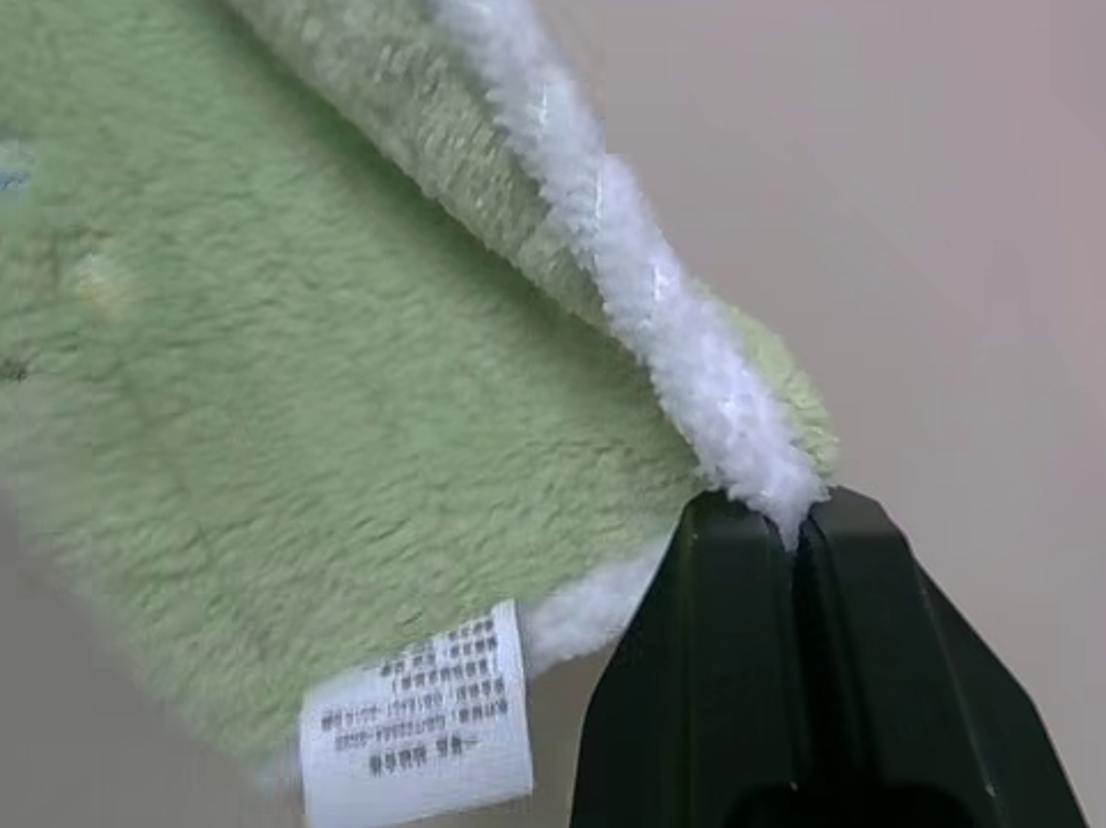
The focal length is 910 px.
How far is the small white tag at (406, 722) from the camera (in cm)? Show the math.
True span ≈ 2.6 cm
Edge pixels: (298, 746), (525, 697)
Apparent span = √((525 - 298)² + (746 - 697)²) = 232 px
Depth = focal length × true span / apparent span = 910 × 2.6 / 232 = 10.2 cm
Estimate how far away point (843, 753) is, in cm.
6.3
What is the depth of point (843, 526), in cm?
7.9
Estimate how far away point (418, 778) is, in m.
0.095
